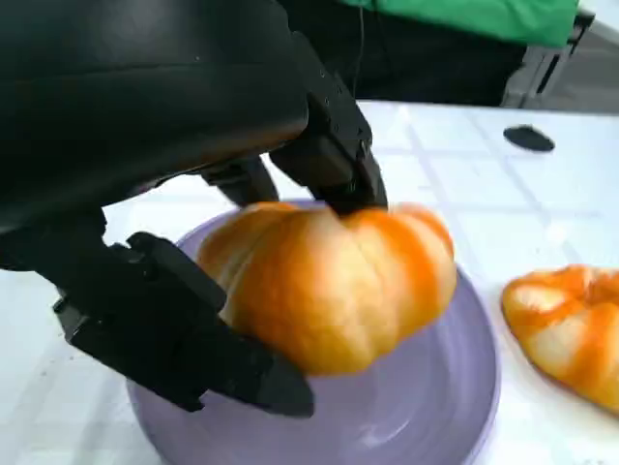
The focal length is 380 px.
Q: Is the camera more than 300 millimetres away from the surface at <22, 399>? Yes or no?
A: no
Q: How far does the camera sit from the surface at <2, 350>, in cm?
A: Depth: 20.3 centimetres.
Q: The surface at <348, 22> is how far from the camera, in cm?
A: I'd estimate 57.9 centimetres.
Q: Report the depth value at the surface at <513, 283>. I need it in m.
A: I'd say 0.247 metres.
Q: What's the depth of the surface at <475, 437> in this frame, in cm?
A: I'd say 16.8 centimetres.
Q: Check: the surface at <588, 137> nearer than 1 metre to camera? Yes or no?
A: yes
